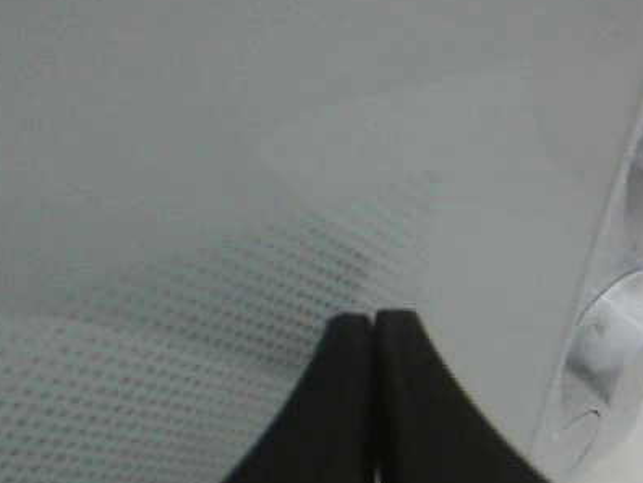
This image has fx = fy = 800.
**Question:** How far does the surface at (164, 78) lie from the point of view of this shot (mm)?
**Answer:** Looks like 91 mm.

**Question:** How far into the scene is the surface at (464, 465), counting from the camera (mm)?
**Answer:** 79 mm from the camera.

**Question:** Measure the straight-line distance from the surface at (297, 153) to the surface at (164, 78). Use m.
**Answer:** That's roughly 0.022 m.

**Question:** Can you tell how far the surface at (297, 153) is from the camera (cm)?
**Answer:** Around 10.7 cm.

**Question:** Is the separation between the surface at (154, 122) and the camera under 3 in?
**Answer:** No

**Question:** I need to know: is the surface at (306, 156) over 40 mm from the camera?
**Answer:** Yes

